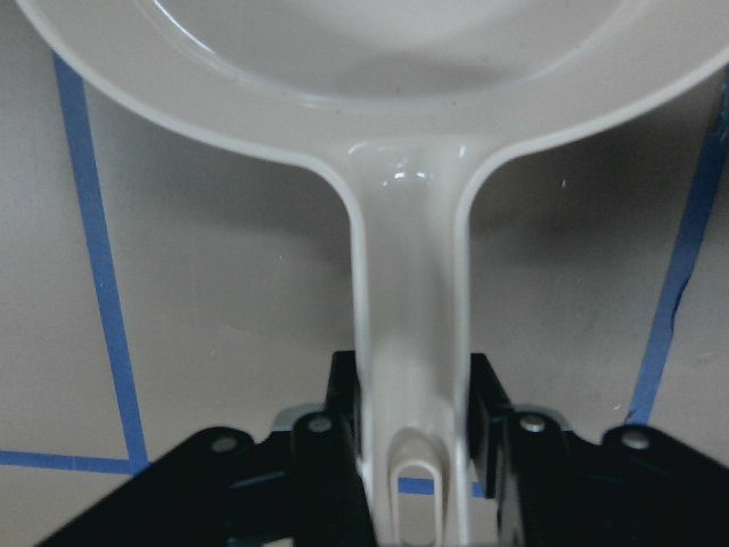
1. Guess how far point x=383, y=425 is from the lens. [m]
0.157 m
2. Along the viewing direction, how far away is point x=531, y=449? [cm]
9.8 cm
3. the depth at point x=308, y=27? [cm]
17.3 cm
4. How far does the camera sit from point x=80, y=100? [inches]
8.1 in
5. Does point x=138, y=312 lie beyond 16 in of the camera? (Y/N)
N
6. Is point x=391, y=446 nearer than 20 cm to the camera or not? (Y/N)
Y
